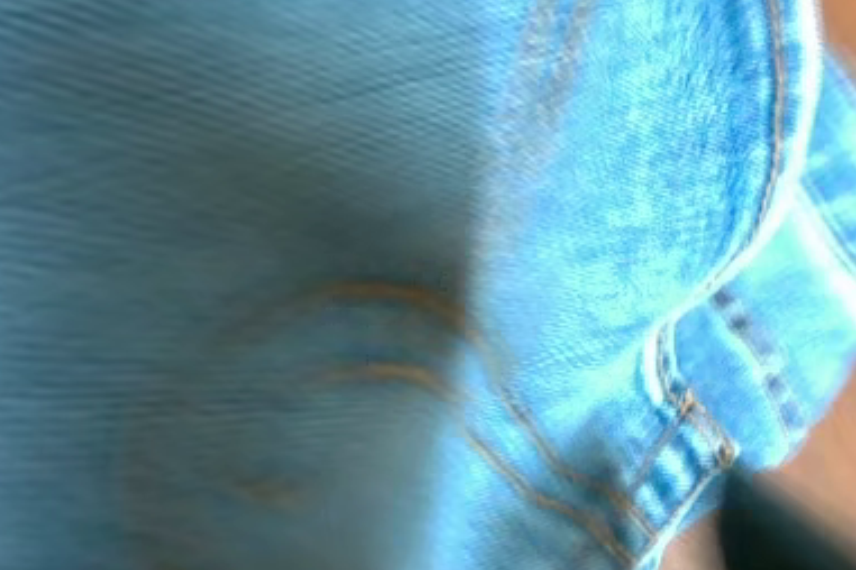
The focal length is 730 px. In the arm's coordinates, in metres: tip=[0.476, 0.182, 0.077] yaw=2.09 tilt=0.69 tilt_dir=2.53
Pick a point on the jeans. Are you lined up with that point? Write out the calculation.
Jeans: at (338, 218)
Spot straight below the gripper: (227, 319)
Error right in the image: about 0.028 m
Error up in the image: about 0.021 m
Image right, in the arm's axes = (cos(yaw), sin(yaw)) = (cos(2.09), sin(2.09)) = (-0.496, 0.868)
Image up, in the arm's axes = (-sin(yaw), cos(yaw)) = (-0.868, -0.496)
Move = error right * image right + error up * image up = 0.028 * (-0.496, 0.868) + 0.021 * (-0.868, -0.496) = (-0.032, 0.014) m
Goal = tip + move = (0.476, 0.182) + (-0.032, 0.014) = (0.444, 0.196) m
Length of the move = sqrt((-0.032)^2 + 0.014^2) = 0.035 m
Lined up (within 0.02 m)? 0.035 >= 0.02, so no
